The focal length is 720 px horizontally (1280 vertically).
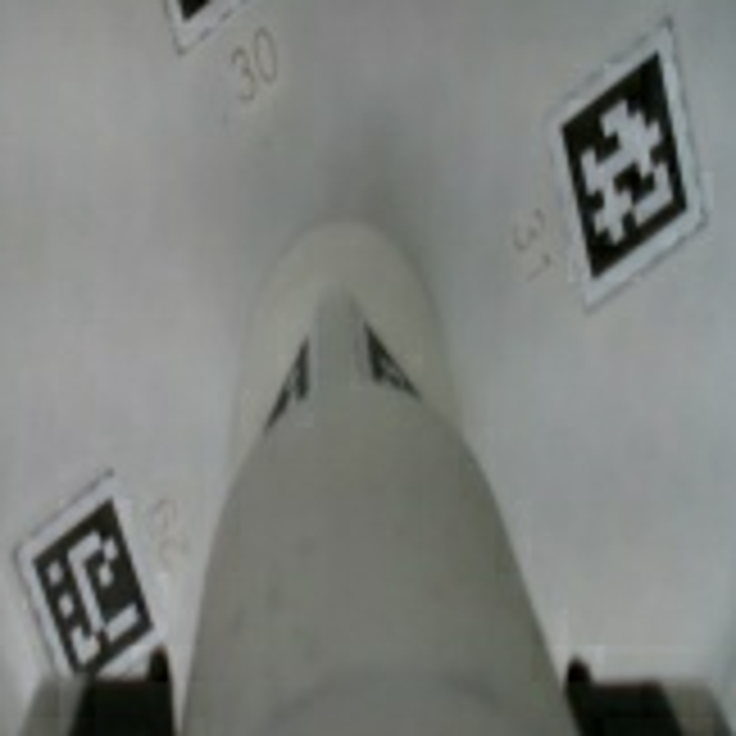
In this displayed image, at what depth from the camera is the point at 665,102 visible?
14.8 centimetres

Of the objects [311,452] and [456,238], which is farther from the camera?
[456,238]

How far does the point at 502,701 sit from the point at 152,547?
0.111 metres

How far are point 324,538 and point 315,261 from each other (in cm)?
7.4

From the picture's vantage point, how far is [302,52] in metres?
0.143

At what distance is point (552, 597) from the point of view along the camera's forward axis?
0.165m

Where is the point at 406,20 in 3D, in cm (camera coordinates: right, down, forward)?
(0.8, -3.9, 14.3)

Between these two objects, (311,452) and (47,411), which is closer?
(311,452)

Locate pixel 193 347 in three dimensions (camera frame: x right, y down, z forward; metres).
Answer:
(-0.037, -0.002, 0.151)

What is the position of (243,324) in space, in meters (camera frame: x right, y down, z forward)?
(-0.027, -0.005, 0.151)

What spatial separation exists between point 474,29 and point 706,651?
96mm

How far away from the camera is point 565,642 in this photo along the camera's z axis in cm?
16.7

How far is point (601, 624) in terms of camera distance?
0.549 ft

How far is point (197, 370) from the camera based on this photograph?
152 mm

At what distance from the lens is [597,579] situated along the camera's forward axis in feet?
0.542

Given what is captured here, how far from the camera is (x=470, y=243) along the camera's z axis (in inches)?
5.95

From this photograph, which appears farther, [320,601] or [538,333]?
[538,333]

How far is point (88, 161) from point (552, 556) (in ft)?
0.364

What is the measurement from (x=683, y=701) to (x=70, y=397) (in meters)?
0.121

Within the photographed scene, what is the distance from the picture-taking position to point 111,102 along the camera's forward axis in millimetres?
142

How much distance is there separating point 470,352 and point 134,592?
3.18 inches
